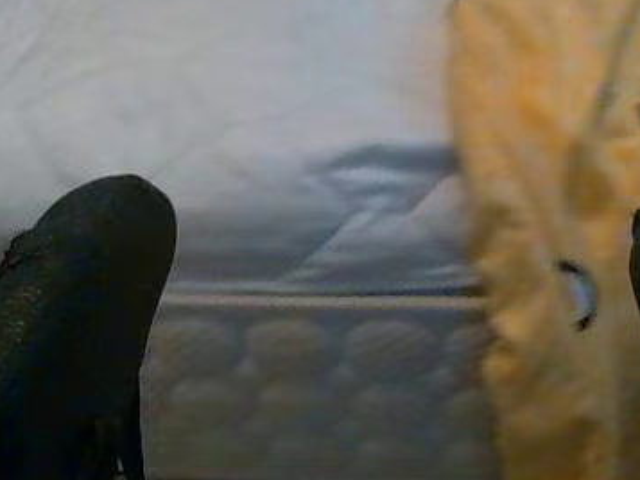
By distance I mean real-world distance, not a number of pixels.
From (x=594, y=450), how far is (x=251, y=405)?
0.255m

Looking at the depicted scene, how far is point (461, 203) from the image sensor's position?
0.460 meters

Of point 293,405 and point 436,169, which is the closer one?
point 436,169

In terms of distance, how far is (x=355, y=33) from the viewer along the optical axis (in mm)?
561

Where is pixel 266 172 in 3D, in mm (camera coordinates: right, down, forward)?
(-34, -43, 473)

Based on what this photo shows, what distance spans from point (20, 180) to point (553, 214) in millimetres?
347

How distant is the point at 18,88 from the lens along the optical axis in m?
0.552

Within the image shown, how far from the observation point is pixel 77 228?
82mm

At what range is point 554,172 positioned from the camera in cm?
41.3

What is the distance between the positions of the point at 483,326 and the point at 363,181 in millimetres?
128

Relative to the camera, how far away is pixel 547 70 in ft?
1.416

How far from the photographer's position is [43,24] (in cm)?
61.7

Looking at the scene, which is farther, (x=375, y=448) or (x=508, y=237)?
(x=375, y=448)

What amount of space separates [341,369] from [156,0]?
1.147 feet

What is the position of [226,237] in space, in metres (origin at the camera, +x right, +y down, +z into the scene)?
(-0.060, -0.002, 0.483)

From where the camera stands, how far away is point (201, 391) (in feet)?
1.874

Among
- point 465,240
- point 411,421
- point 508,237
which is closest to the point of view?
point 508,237

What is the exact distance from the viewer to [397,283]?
48.8cm

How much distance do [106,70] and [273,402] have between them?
28.1 centimetres

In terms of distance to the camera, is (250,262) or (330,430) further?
(330,430)

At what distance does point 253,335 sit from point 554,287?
215mm

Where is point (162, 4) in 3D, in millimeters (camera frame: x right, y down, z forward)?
(-136, -203, 624)

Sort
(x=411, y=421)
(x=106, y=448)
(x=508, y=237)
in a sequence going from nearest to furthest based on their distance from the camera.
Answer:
(x=106, y=448) → (x=508, y=237) → (x=411, y=421)
